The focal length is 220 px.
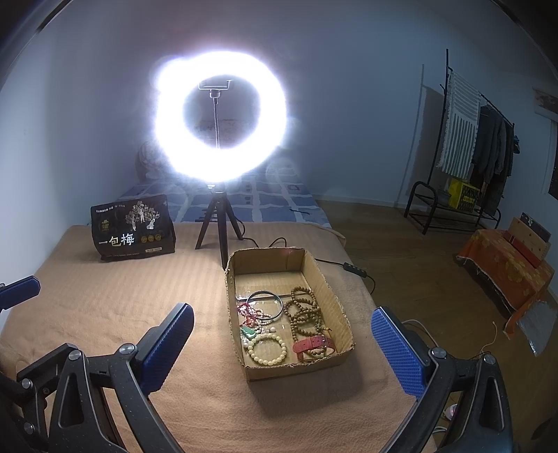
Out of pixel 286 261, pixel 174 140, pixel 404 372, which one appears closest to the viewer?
pixel 404 372

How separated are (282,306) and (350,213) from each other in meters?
1.491

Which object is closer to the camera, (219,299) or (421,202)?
(219,299)

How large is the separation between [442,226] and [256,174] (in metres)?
1.785

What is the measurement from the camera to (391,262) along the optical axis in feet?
3.827

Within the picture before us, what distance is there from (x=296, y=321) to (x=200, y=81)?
0.497m

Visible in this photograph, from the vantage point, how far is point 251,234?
2.078ft

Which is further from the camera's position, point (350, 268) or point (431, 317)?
point (431, 317)

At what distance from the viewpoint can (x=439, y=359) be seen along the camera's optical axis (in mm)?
58

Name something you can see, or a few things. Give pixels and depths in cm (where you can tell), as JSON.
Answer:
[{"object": "clothes rack", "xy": [436, 150], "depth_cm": 128.0}, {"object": "cardboard box", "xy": [330, 309], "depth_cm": 36.4}, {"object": "cream bead bracelet", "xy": [267, 350]}, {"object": "red strap", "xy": [314, 345], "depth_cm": 27.2}, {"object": "dark bangle", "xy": [264, 305]}, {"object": "black pouch", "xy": [133, 230], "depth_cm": 45.6}]

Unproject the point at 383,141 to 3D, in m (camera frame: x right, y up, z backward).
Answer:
(0.921, 0.901, -1.615)

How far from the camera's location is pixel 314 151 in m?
1.646

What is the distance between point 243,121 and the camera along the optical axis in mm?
1105

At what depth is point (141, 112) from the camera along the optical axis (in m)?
0.921

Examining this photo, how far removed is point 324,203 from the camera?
1830 millimetres

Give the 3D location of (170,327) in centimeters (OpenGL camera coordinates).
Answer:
(-5.1, -3.9, -8.5)

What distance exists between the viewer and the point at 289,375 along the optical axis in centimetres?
28.1

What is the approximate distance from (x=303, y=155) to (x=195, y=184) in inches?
38.65
